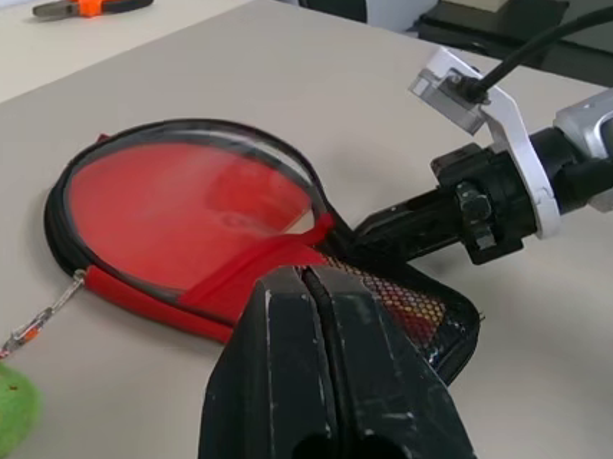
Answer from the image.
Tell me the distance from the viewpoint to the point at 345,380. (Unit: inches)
About 2.6 in.
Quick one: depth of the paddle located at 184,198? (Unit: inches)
About 15.1 in.
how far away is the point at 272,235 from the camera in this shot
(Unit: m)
About 0.355 m.
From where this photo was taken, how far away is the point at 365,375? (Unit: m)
About 0.067 m.
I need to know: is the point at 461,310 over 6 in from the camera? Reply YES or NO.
YES.
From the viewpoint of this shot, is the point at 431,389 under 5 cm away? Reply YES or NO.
NO.
